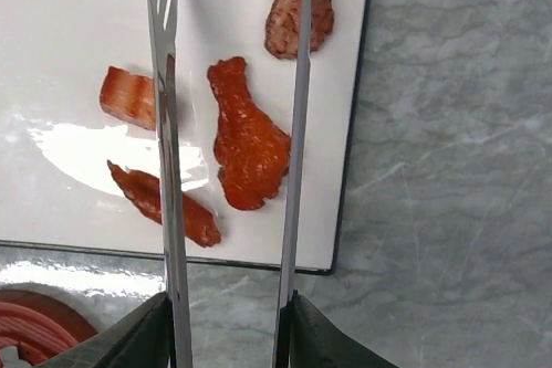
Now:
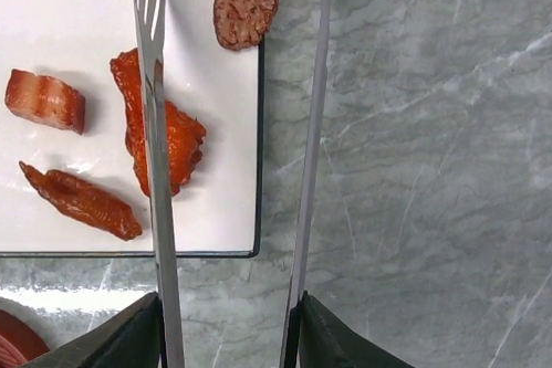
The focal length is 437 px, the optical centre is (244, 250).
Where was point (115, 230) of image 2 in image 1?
[196, 236]
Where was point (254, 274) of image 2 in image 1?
[319, 289]
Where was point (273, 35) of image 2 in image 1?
[365, 56]
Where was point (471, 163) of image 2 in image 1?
[542, 200]
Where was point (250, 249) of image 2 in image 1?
[326, 266]
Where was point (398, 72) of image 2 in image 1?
[483, 104]
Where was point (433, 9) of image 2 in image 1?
[525, 46]
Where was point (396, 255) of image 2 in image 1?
[458, 283]
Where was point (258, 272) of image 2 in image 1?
[322, 287]
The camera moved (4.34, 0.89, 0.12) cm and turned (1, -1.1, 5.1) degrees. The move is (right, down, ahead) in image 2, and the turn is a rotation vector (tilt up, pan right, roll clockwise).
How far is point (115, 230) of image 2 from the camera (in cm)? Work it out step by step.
In image 1: (196, 236)
Lens distortion: small
With the camera's turn undone = (196, 236) rotated by (-1, 1.1, -5.1) degrees = (204, 248)
Parallax in x = 204 - 115 = 89 px
Pixels from centre = 204 - 244 = -40 px
Depth = (focal length * move right - pixels from centre * move ahead) / parallax = (437 * 4.34 - (-40) * 0.12) / 89 = (1896.58 - (-4.8)) / 89 = 1901.38 / 89 = 21.4 cm
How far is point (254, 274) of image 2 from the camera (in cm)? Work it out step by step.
In image 1: (319, 289)
Lens distortion: small
With the camera's turn undone = (319, 289) rotated by (-1, 1.1, -5.1) degrees = (331, 290)
Parallax in x = 331 - 254 = 77 px
Pixels from centre = 331 - 244 = 87 px
Depth = (focal length * move right - pixels from centre * move ahead) / parallax = (437 * 4.34 - 87 * 0.12) / 77 = (1896.58 - 10.44) / 77 = 1886.14 / 77 = 24.5 cm
